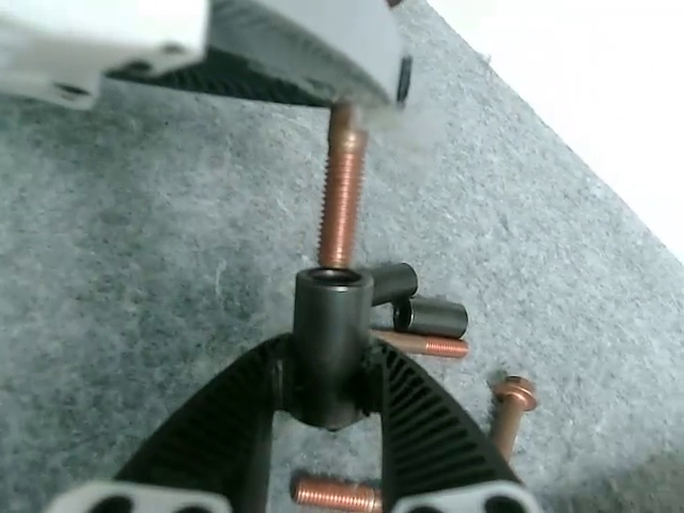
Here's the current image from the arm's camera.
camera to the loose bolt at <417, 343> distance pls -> 22.1 cm.
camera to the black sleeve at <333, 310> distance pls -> 10.6 cm.
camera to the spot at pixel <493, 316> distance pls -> 26.6 cm.
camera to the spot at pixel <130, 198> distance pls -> 20.4 cm.
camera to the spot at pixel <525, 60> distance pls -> 43.3 cm.
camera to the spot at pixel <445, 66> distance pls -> 40.8 cm.
